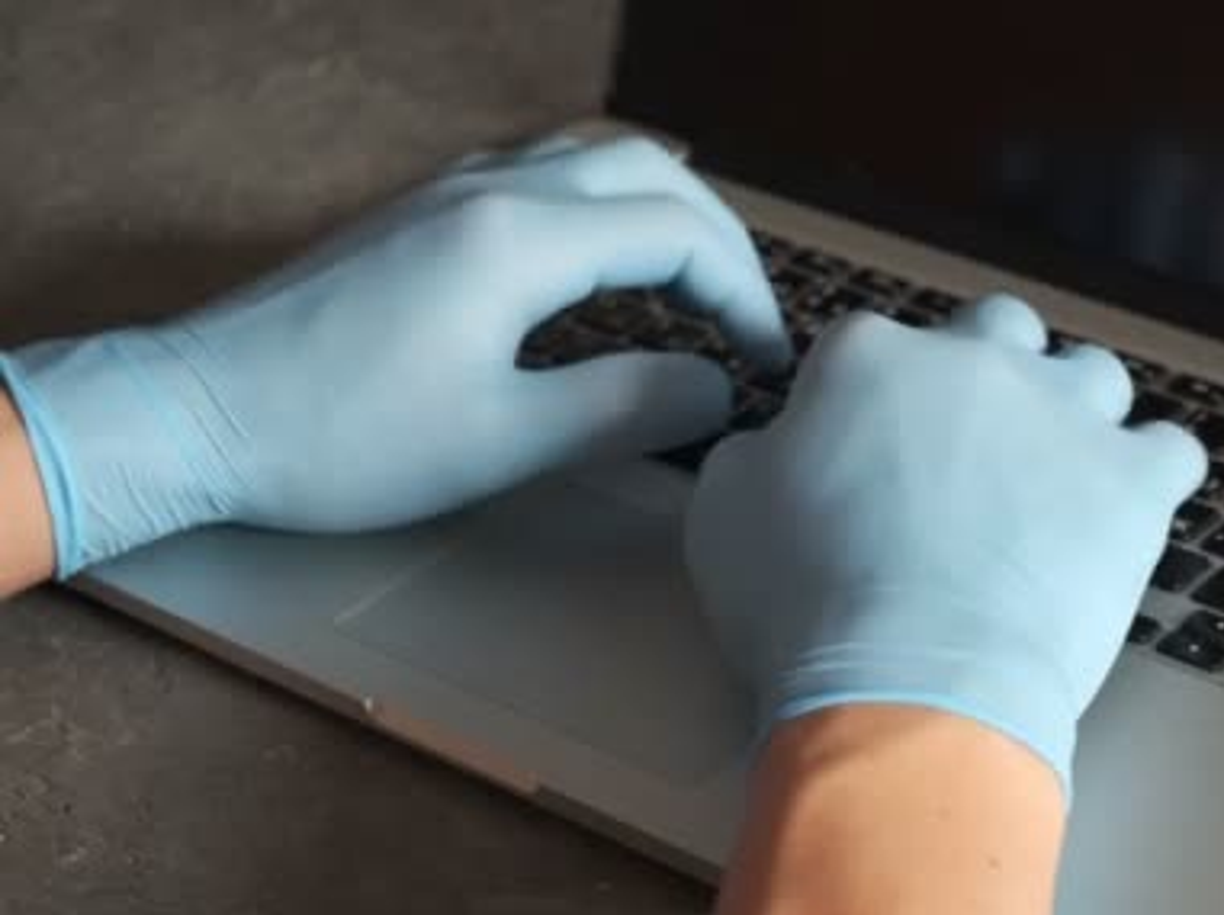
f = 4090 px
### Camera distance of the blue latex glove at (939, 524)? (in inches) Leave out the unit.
38.1

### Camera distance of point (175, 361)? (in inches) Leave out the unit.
41.3

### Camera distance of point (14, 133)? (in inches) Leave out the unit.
50.9

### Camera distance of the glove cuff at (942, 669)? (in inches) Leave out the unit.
37.0

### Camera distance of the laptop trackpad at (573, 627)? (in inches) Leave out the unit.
40.2

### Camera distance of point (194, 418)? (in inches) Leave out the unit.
41.0

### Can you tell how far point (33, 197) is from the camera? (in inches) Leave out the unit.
49.3

